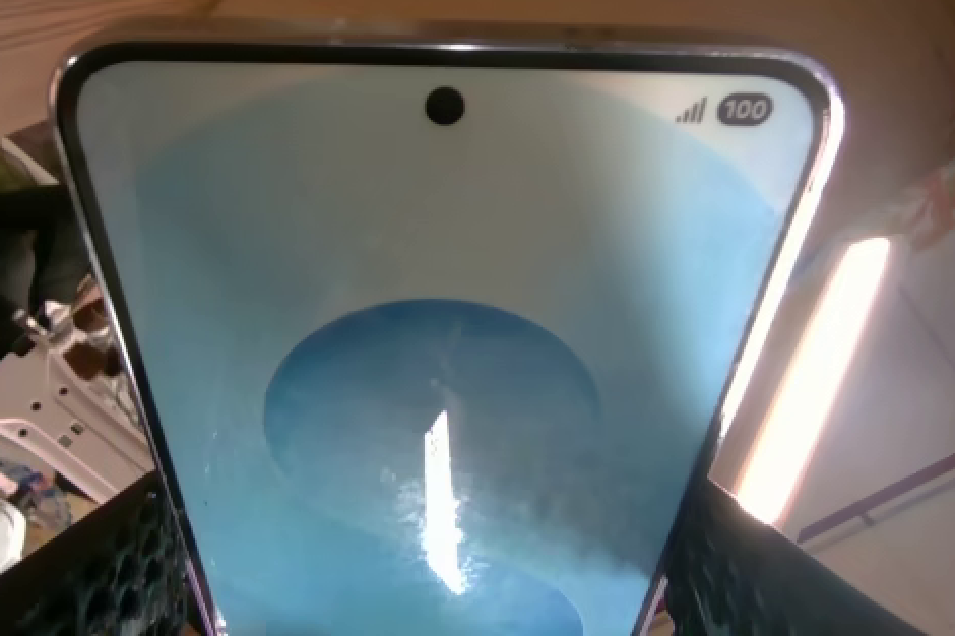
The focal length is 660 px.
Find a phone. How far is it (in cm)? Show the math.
Position in the image: (450, 236)
Opposite edges: (118, 331), (765, 331)
Apparent size = 765 - 118 = 647 px
True size ≈ 7.2 cm
Depth = focal length * true size / apparent size = 660 * 7.2 / 647 = 7.3 cm
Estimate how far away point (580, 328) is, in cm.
7.4
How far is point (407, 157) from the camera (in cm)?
6.3
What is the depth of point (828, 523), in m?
2.037
